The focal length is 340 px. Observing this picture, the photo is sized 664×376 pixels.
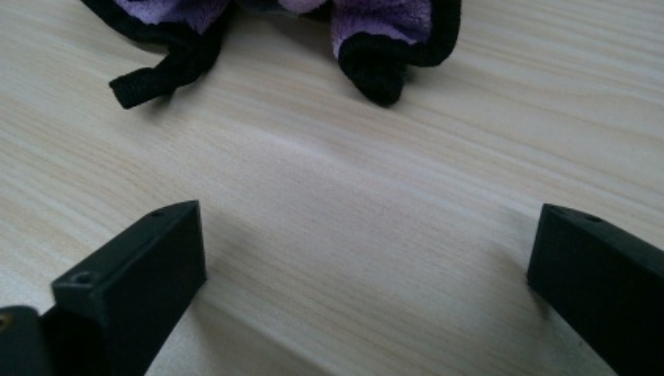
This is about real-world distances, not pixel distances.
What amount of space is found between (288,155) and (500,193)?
2.79 inches

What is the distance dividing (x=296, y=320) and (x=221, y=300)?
2.1 centimetres

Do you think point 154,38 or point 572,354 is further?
point 154,38

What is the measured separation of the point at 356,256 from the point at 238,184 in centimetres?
4.4

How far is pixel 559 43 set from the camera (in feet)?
0.467

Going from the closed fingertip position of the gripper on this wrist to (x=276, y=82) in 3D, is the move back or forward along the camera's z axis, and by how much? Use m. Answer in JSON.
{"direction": "forward", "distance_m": 0.019}

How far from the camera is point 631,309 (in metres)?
0.061

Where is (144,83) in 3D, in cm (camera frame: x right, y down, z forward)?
(-6.6, -3.7, 11.9)

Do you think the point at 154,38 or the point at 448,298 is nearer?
the point at 448,298

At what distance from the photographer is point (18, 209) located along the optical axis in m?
0.105

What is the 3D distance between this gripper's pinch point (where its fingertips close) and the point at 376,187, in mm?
9

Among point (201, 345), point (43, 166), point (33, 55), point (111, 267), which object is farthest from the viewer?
point (33, 55)

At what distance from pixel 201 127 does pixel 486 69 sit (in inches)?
4.41

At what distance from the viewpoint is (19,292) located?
9.4 cm

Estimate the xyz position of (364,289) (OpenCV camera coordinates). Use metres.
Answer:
(0.009, 0.029, 0.097)

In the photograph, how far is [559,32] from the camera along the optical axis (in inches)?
5.72

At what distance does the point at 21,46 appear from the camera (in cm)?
14.1

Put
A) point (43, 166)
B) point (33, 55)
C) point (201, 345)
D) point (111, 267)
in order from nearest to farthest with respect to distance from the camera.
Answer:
point (111, 267) < point (201, 345) < point (43, 166) < point (33, 55)

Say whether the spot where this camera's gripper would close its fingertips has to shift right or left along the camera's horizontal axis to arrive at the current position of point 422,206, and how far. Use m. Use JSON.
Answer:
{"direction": "right", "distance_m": 0.020}

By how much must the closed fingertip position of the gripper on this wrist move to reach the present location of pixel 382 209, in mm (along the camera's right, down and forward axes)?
(7, 0, -4)

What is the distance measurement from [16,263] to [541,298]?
151mm

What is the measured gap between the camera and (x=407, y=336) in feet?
0.294

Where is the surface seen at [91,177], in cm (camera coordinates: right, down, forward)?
(-7.9, -0.3, 11.1)

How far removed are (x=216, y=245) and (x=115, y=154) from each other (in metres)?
0.052

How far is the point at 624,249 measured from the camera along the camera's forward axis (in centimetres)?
6.3

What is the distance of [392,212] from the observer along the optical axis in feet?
0.354

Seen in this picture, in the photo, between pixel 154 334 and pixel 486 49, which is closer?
pixel 154 334
